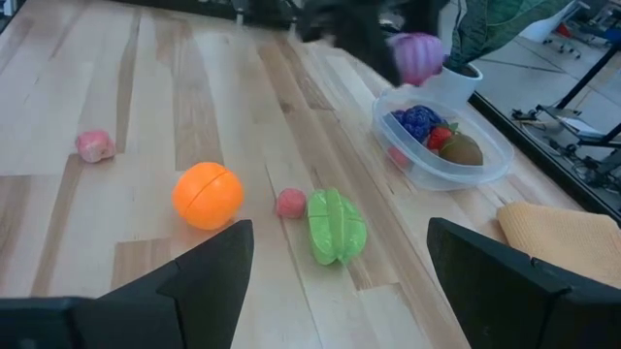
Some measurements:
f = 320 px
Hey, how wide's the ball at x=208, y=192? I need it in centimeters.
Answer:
about 4.8 cm
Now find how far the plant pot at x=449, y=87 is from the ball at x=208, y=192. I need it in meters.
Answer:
about 0.432 m
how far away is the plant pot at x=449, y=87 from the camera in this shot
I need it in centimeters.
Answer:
about 50.4 cm
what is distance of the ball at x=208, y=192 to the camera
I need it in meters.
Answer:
about 0.232 m
